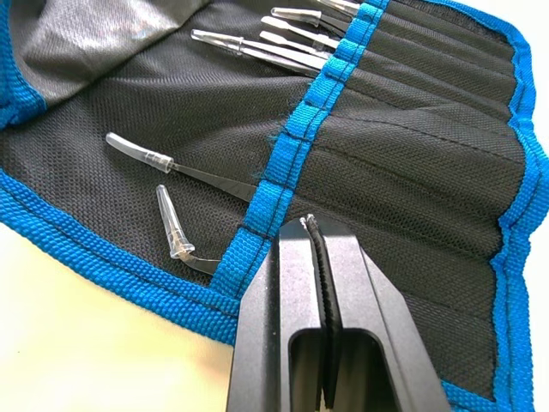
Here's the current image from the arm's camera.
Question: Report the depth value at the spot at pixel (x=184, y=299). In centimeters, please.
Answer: The camera is 8.8 centimeters from the spot at pixel (x=184, y=299).

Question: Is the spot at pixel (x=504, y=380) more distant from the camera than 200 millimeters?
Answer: No.

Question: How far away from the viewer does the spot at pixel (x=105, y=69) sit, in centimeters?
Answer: Approximately 12.5 centimeters.

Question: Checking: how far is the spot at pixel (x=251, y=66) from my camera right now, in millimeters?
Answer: Depth: 138 millimeters.

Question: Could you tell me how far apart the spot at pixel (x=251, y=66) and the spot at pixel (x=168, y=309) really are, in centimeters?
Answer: I'd say 10.0 centimeters.

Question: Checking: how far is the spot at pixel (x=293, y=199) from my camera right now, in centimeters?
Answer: Somewhere near 10.7 centimeters.

